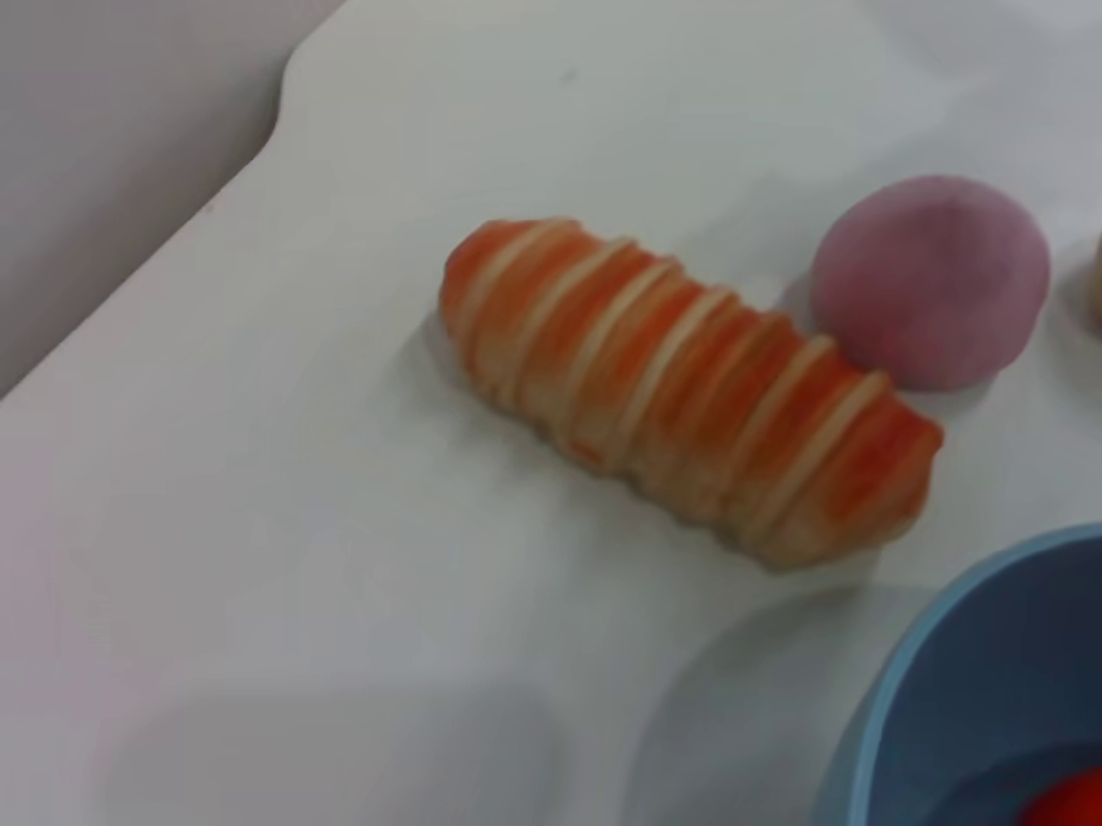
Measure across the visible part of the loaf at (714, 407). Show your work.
Actual size ≈ 14.4 cm
Opposite edges: (446, 265), (917, 515)
Size in the image = √((917 − 446)² + (515 − 265)²) = 533 px
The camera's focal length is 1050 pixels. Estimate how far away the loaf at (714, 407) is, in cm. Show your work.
Depth = focal length × actual size / size in the image = 1050 × 14.4 / 533 = 28.4 cm
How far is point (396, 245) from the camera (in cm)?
35.1
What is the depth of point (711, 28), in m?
0.413
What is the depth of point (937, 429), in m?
0.270
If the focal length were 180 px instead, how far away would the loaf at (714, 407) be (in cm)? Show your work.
Depth = focal length × actual size / size in the image = 180 × 14.4 / 533 = 4.9 cm
